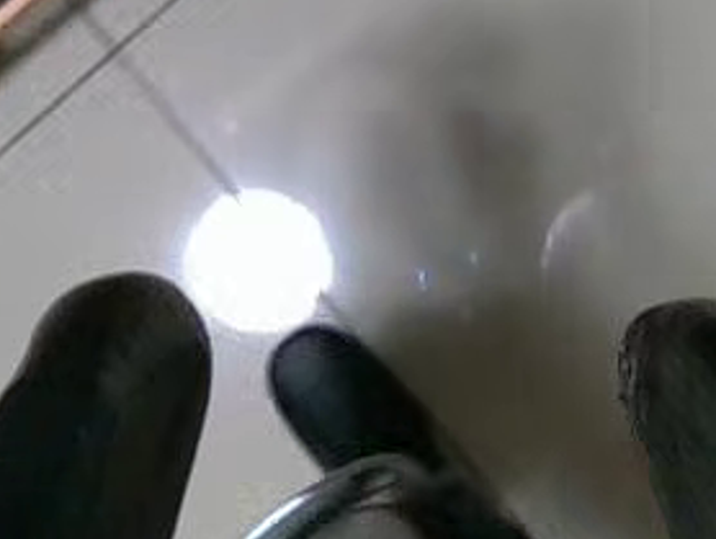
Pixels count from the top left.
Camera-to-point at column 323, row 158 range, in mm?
about 664 mm

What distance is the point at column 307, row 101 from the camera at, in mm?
about 660 mm

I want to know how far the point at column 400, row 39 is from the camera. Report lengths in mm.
about 652 mm

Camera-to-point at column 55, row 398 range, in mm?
about 74 mm

